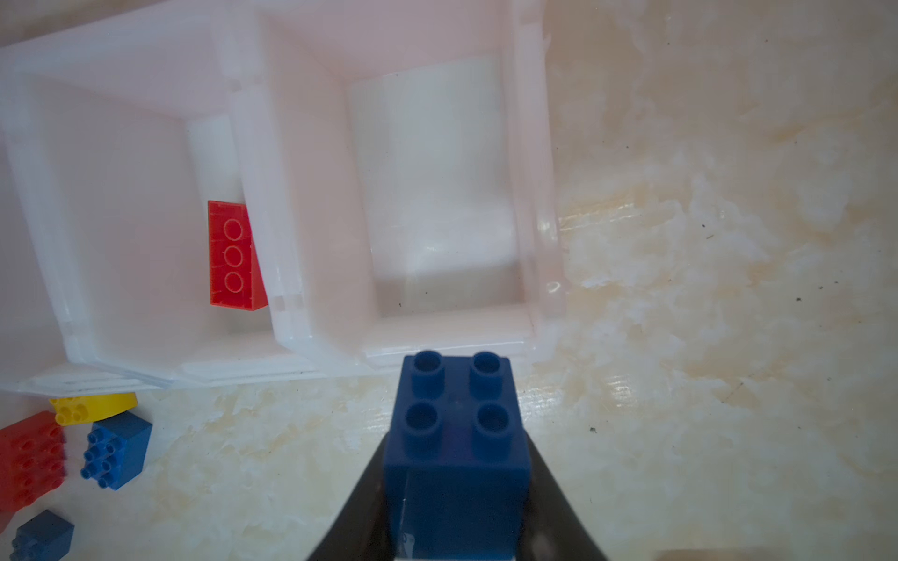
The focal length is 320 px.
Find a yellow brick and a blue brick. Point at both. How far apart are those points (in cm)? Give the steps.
Yellow brick: pixel (95, 407), depth ≈ 24.7 cm
Blue brick: pixel (456, 456), depth ≈ 6.6 cm
Gap across the image ≈ 28.9 cm
Depth gap = 24.7 − 6.6 = 18.1 cm
Distance = √(gap across the image² + depth gap²) = √(28.9² + 18.1²) = 34.1 cm
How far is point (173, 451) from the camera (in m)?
0.266
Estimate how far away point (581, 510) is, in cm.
22.3
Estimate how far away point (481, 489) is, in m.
0.066
